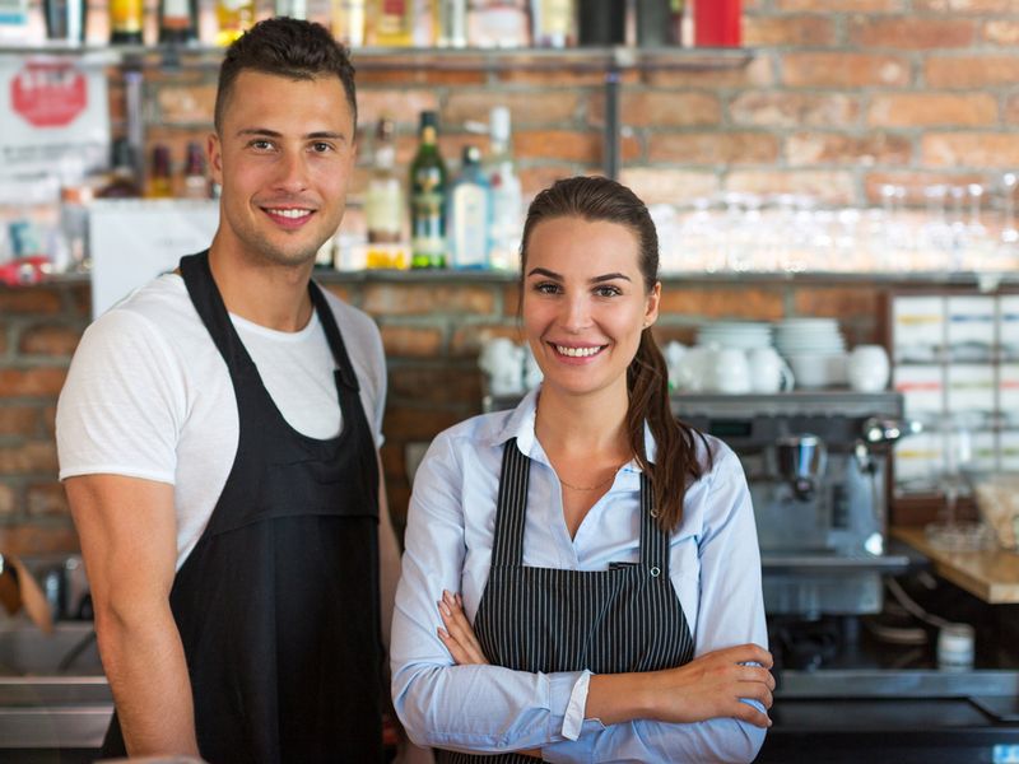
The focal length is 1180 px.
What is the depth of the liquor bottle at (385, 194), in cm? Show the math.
Edge pixels: (385, 117), (388, 269)
True size ≈ 34.7 cm
Size in pixels = √((388 - 385)² + (269 - 117)²) = 152 px
Distance from the camera = focal length · true size / size in pixels = 1180 · 34.7 / 152 = 269.4 cm
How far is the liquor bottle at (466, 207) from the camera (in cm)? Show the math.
Edge pixels: (468, 145), (468, 269)
True size ≈ 27.5 cm
Size in pixels = 269 - 145 = 124 px
Distance from the camera = focal length · true size / size in pixels = 1180 · 27.5 / 124 = 261.7 cm
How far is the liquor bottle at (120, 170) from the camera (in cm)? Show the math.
Edge pixels: (121, 135), (121, 198)
True size ≈ 14.8 cm
Size in pixels = 198 - 135 = 63 px
Distance from the camera = focal length · true size / size in pixels = 1180 · 14.8 / 63 = 277.2 cm
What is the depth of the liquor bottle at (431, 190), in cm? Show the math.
Edge pixels: (428, 110), (428, 269)
True size ≈ 35.7 cm
Size in pixels = 269 - 110 = 159 px
Distance from the camera = focal length · true size / size in pixels = 1180 · 35.7 / 159 = 264.9 cm
